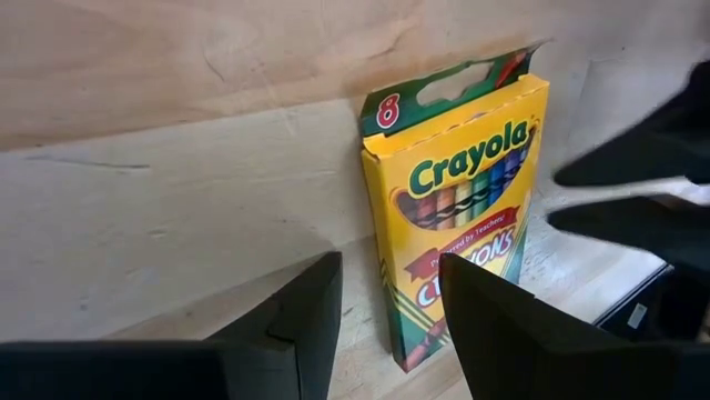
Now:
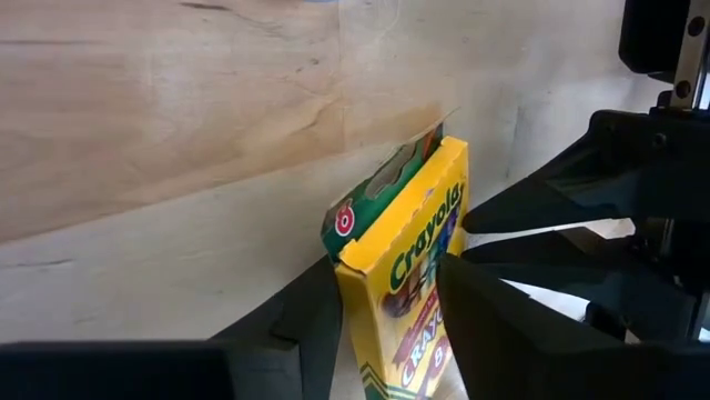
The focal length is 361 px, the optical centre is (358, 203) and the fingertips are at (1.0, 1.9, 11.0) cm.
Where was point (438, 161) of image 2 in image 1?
[507, 92]
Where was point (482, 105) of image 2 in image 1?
[555, 52]
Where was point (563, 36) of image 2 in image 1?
out of view
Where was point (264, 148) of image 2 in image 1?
[340, 70]
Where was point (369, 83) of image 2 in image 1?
[451, 10]
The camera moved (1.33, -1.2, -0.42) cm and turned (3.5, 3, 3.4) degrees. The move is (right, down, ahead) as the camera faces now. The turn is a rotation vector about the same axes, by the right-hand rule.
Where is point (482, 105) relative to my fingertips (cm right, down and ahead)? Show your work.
Match in image 1: (555, 52)
Lens distortion: small
With the camera's turn undone = (555, 52) rotated by (-3.5, -3, -3.4) degrees = (519, 71)
Shift in x = 519 - 482 = 37 px
Pixels from centre = 519 - 358 = 161 px
Depth = (focal length * move right - pixels from centre * move ahead) / shift = (361 * 1.33 - 161 * (-0.42)) / 37 = (480.13 - (-67.62)) / 37 = 547.75 / 37 = 14.8 cm
Right of the camera = (x - centre x) * depth / focal length = (482 - 358) * 14.8 / 361 = 5.1 cm
Down from the camera = (y - centre y) * depth / focal length = (105 - 203) * 14.8 / 361 = -4.0 cm
From the fingertips = (right, down, depth) - fingertips = (5.1, -4.0, 14.8) - (1.0, 1.9, 11.0) = (4.1, -5.9, 3.8) cm
Between the fingers? no
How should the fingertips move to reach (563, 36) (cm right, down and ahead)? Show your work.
Match in image 1: out of view, so can't triangulate
Depth ≈ 16.1 cm
Right of the camera ≈ 9.3 cm
Down from the camera ≈ -7.6 cm
From the fingertips = (right, down, depth) - fingertips = (9.3, -7.6, 16.1) - (1.0, 1.9, 11.0) = (8.3, -9.5, 5.1) cm
Between the fingers? no
